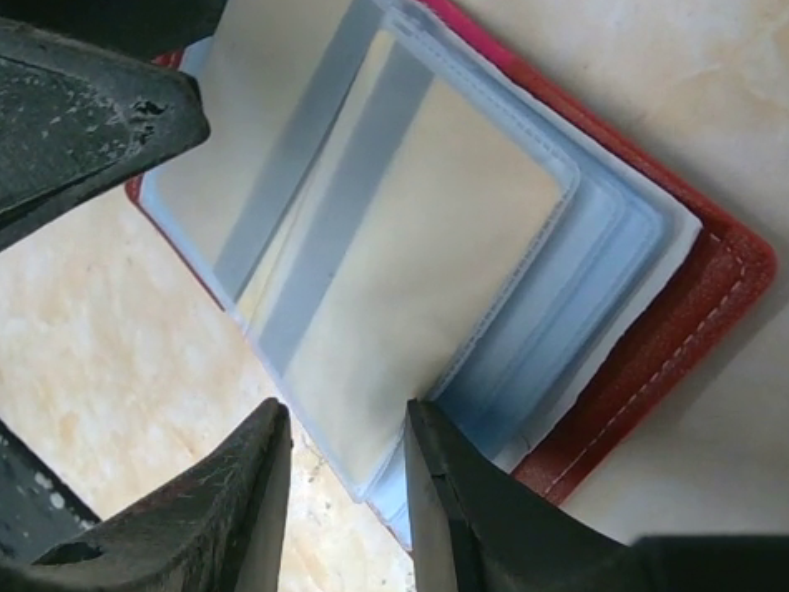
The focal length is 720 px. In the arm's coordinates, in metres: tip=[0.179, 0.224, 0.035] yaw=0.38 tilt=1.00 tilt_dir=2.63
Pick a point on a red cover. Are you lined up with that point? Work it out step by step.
Red cover: at (723, 278)
Going straight down, the gripper lands at: (388, 400)
Offset right in the picture ~ 0.064 m
Offset up in the picture ~ 0.031 m
Picture right, in the arm's axes = (cos(yaw), sin(yaw)) = (cos(0.38), sin(0.38)) = (0.929, 0.371)
Picture up, in the arm's axes = (-sin(yaw), cos(yaw)) = (-0.371, 0.929)
Move = offset right * picture right + offset up * picture up = 0.064 * (0.929, 0.371) + 0.031 * (-0.371, 0.929) = (0.048, 0.053) m
Goal = tip + move = (0.179, 0.224) + (0.048, 0.053) = (0.227, 0.277) m
Distance to move = sqrt(0.048**2 + 0.053**2) = 0.072 m
Lined up (within 0.02 m)? 0.072 >= 0.02, so no
